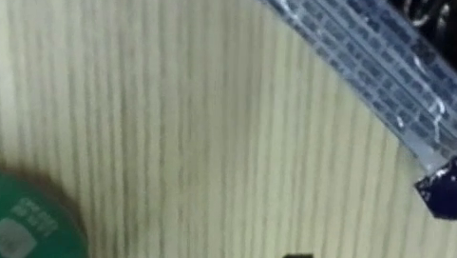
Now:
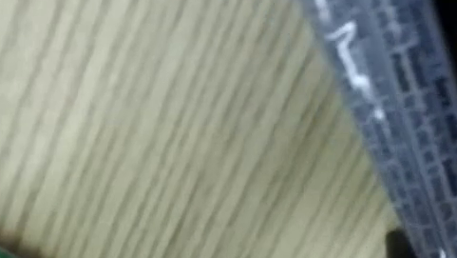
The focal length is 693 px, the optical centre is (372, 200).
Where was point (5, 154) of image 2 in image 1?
out of view
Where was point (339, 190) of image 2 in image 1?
[236, 5]
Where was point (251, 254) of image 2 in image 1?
[190, 95]
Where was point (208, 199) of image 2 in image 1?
[135, 59]
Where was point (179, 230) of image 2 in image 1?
[124, 98]
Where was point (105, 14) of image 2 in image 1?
out of view
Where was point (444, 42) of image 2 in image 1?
out of view
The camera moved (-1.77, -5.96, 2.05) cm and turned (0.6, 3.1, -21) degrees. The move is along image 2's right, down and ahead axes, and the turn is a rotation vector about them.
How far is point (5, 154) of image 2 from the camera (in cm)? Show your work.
Match in image 1: out of view, so can't triangulate
Depth ≈ 17.0 cm
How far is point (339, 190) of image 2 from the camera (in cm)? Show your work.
Match in image 1: (236, 5)
Lens distortion: small
With the camera's turn undone = (236, 5) rotated by (-0.6, -3.1, 21) degrees = (277, -32)
Shift in y = -32 - 190 = -222 px
Pixels from centre = -32 - 200 = -232 px
Depth = (focal length * move down - pixels from centre * move ahead) / shift = (693 * (-5.96) - (-232) * 2.05) / (-222) = (-4130.28 - (-475.6)) / (-222) = -3654.68 / (-222) = 16.5 cm
